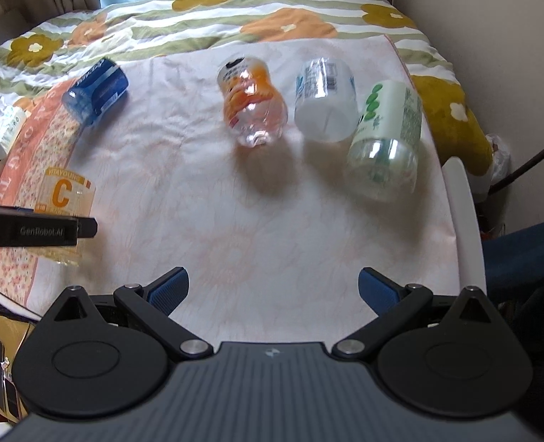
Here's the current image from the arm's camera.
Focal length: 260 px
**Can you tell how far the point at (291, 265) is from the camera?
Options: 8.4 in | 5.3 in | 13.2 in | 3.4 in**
8.4 in

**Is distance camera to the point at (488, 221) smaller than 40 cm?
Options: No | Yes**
No

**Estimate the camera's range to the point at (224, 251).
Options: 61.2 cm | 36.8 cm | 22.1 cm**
22.1 cm

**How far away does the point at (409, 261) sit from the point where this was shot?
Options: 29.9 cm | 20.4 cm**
20.4 cm

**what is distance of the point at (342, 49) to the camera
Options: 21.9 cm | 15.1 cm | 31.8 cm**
31.8 cm

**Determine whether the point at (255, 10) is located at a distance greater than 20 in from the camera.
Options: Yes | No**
Yes

